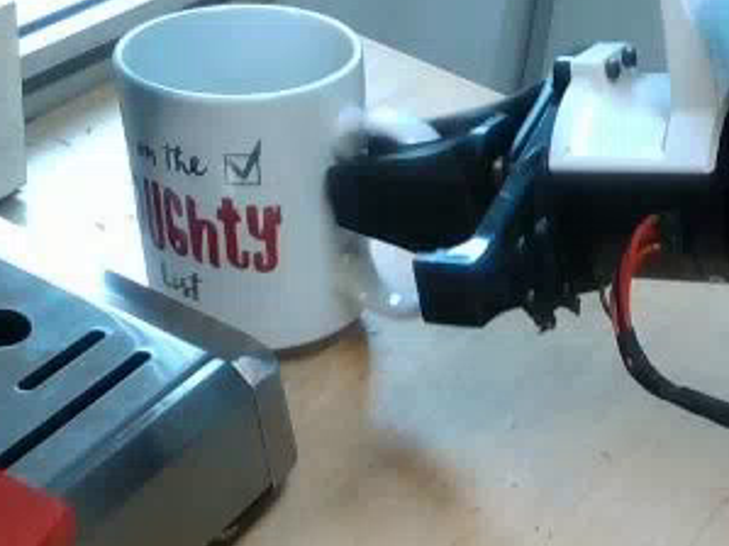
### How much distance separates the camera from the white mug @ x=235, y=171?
The camera is 47.6 cm from the white mug @ x=235, y=171.

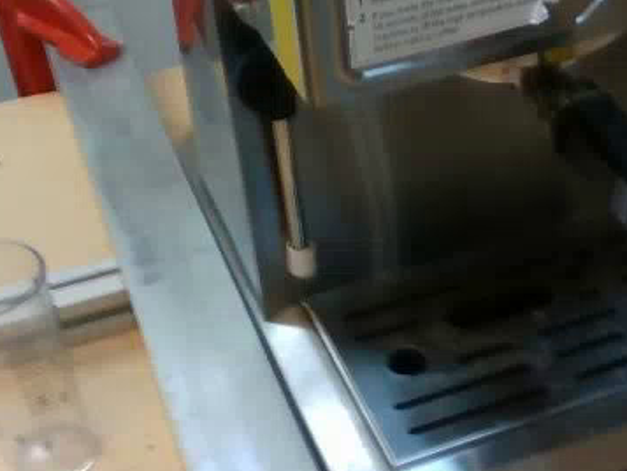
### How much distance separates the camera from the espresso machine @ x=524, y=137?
The camera is 49.8 cm from the espresso machine @ x=524, y=137.

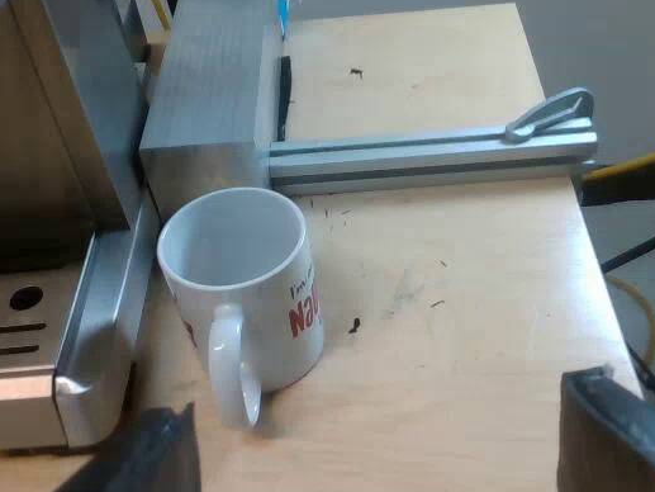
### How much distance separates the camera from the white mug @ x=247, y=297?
The camera is 40.2 cm from the white mug @ x=247, y=297.

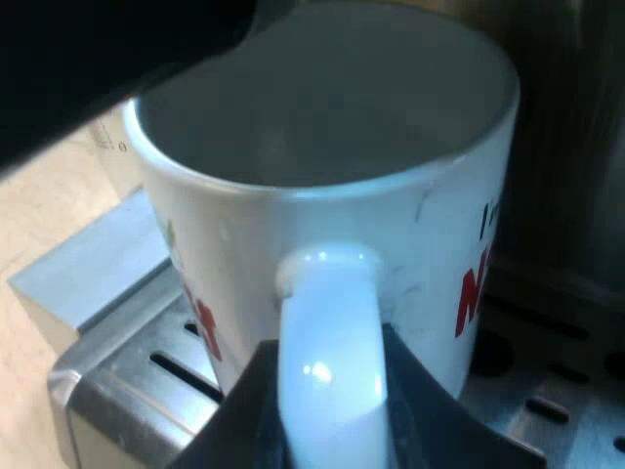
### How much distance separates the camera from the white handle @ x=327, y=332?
The camera is 9.5 cm from the white handle @ x=327, y=332.

